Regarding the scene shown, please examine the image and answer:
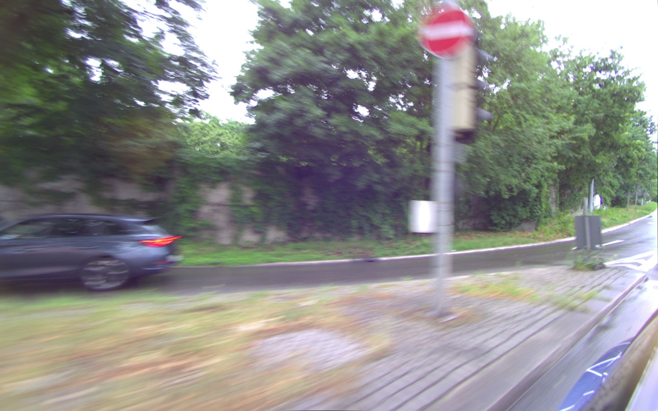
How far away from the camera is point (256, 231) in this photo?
12.1m

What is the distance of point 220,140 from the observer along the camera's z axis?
49.9 metres

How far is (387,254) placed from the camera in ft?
37.6

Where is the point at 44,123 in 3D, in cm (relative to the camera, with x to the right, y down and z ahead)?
(-1032, -277, 1254)

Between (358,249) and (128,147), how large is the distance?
30.5 feet

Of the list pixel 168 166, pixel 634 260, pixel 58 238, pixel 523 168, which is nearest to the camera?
pixel 58 238

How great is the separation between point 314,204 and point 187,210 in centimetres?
463

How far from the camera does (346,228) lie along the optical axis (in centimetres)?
1308

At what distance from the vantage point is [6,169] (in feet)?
38.6

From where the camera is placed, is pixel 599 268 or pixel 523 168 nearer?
pixel 599 268

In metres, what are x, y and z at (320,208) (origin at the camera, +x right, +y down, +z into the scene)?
(-0.16, 0.26, 13.20)

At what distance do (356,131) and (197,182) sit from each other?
5.69m

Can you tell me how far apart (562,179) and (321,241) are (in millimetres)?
24188

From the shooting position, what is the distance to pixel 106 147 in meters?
13.2

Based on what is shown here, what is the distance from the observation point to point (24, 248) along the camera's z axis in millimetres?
6184

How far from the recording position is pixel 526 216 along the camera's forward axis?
58.3ft

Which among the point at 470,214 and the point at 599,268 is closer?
the point at 599,268

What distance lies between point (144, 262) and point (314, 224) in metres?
7.60

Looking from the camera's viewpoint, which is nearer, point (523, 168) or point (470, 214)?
point (523, 168)

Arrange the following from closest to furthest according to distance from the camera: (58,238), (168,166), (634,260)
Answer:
1. (58,238)
2. (634,260)
3. (168,166)

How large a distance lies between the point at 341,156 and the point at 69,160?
32.0ft

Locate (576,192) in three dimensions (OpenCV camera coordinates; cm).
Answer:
(2119, -75, 2865)

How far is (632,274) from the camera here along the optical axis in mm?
6675
